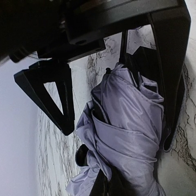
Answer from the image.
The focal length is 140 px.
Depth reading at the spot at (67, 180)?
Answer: It's roughly 25.4 centimeters from the lens.
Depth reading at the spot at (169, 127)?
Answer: It's roughly 9.3 centimeters from the lens.
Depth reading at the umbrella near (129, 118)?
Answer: It's roughly 8.2 centimeters from the lens.
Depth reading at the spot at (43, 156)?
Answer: It's roughly 44.2 centimeters from the lens.
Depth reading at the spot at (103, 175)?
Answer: It's roughly 7.8 centimeters from the lens.
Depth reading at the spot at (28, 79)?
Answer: It's roughly 10.6 centimeters from the lens.
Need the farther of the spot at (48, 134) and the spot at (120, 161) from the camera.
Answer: Probably the spot at (48, 134).
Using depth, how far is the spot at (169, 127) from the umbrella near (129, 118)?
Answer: My estimate is 3.8 centimeters.
